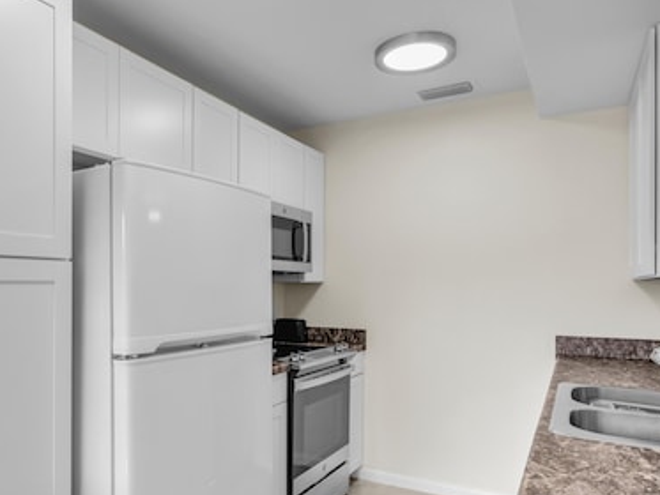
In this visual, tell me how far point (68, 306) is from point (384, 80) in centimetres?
221

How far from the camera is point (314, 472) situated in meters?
2.73

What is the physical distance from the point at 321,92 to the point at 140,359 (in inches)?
85.0

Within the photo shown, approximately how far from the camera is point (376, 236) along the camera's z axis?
3548 mm

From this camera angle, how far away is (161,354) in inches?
59.2

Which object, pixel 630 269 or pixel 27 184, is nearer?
pixel 27 184

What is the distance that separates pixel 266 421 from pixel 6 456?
3.32ft

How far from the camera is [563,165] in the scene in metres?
3.14

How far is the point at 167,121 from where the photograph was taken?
7.43 feet

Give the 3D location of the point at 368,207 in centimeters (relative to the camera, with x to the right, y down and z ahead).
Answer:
(24, -25, 358)

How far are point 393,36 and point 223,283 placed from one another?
144cm

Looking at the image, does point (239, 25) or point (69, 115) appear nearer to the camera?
point (69, 115)

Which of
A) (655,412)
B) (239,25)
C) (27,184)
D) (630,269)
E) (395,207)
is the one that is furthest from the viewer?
(395,207)

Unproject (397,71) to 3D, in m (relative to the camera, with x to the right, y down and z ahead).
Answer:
(0.31, -0.87, 2.77)

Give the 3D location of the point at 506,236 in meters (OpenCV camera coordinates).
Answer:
(1.01, -0.05, 3.23)

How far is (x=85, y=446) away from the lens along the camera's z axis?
1.39 metres

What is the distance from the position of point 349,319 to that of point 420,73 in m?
1.58

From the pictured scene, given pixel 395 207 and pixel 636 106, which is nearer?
pixel 636 106

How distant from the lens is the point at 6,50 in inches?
48.5

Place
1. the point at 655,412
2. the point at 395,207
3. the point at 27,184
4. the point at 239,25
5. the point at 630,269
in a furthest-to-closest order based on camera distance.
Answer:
1. the point at 395,207
2. the point at 630,269
3. the point at 239,25
4. the point at 655,412
5. the point at 27,184

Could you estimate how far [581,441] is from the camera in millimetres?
1348

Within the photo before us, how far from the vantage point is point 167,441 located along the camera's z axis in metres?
1.48

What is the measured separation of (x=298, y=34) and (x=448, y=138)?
4.36ft
